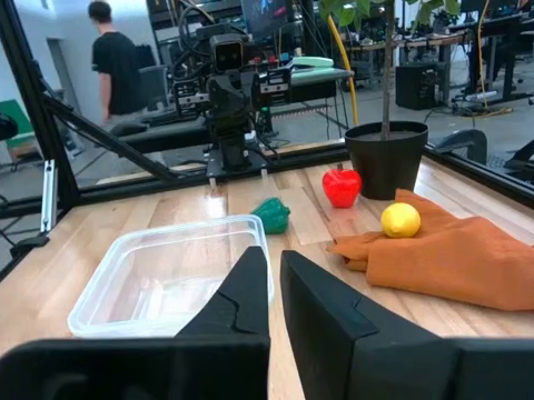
Is the orange cloth at x=463, y=262 at a distance of less than 0.2 metres from the tips of the gripper fingers? -> No
Find the left/right offset of the red pepper at x=342, y=179 relative to the tips of the gripper. (Unit: metres) Use signs: + is right. -> 0.147
How far in front of the end effector tip, along its axis, is the red pepper at x=342, y=179 in metres? -> 0.411
